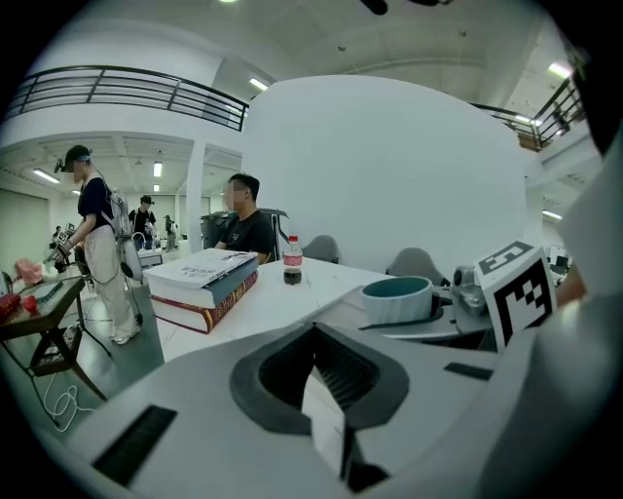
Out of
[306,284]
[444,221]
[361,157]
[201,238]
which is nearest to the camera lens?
[306,284]

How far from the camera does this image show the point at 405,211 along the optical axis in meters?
1.18

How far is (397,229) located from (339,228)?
1.965ft

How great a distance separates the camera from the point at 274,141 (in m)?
1.99

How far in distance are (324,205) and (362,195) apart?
44.7 centimetres

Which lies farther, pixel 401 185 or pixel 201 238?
pixel 201 238

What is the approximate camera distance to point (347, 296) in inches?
14.41

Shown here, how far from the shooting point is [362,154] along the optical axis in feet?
4.33

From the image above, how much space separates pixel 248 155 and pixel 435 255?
326.3cm

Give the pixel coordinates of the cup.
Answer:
[396,297]

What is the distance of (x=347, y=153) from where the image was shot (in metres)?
1.41

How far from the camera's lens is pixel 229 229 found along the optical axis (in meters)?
1.02

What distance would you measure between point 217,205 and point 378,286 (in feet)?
22.15

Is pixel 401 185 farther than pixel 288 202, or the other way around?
pixel 288 202

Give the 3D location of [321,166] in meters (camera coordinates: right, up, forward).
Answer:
(0.116, 0.990, 1.599)

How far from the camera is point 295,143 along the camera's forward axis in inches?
69.96

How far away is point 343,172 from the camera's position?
4.809 ft

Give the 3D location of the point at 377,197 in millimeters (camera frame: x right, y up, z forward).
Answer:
(632, 508, 1310)
